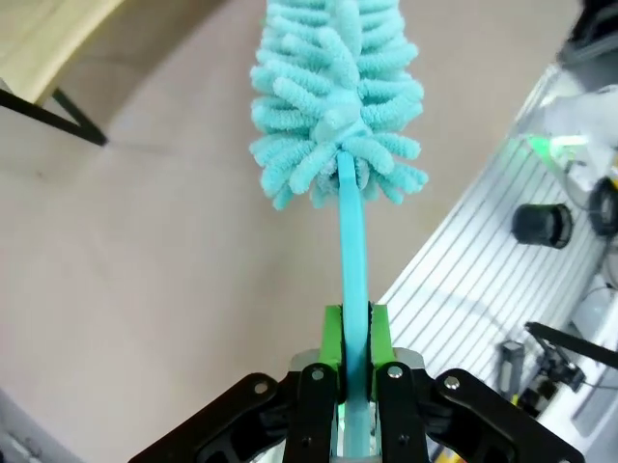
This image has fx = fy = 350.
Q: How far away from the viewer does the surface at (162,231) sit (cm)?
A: About 37.5 cm.
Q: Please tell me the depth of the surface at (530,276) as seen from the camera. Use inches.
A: Estimated at 24.0 in.
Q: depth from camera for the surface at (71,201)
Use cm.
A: Close to 35.4 cm.
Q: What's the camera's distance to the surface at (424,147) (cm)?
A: 41.1 cm or so.
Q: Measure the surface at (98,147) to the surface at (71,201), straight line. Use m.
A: About 0.073 m apart.
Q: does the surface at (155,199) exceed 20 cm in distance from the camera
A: Yes.
